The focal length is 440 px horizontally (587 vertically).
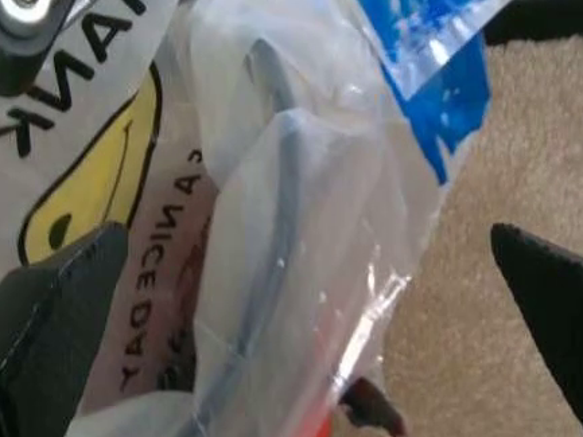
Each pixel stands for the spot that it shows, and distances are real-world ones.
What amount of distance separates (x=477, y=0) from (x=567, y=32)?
376 mm

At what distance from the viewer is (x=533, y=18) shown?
469mm

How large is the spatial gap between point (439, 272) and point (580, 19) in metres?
0.249

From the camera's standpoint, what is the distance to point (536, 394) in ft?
1.171

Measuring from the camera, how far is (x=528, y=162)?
439 millimetres

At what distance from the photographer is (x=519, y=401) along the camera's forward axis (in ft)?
1.173

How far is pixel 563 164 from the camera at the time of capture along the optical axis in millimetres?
429

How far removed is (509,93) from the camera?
472mm

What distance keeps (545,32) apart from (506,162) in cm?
12.3

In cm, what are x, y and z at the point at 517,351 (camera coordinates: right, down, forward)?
(18.7, 8.3, 37.3)

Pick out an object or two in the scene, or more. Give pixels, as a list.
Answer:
- yellow smiley (93,170)

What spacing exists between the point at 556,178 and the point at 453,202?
0.306 feet

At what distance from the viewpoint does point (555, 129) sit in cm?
44.5

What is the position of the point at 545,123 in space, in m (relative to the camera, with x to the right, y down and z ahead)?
(0.253, -0.071, 0.450)

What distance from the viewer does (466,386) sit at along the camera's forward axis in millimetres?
370
